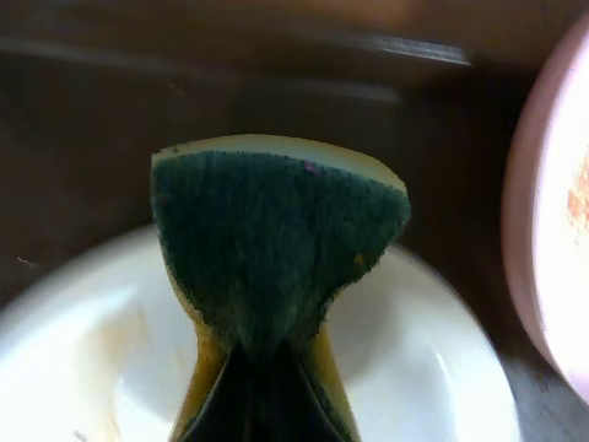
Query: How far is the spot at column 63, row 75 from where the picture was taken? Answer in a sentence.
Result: That's 11.7 cm.
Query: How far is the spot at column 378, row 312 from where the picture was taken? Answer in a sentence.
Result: That's 13.9 cm.
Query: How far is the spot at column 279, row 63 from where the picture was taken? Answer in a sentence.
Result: That's 13.9 cm.
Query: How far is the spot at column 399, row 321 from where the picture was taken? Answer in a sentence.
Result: That's 14.3 cm.
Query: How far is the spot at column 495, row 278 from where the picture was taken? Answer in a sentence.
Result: That's 16.7 cm.
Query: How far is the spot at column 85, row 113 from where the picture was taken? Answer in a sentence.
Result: That's 11.9 cm.
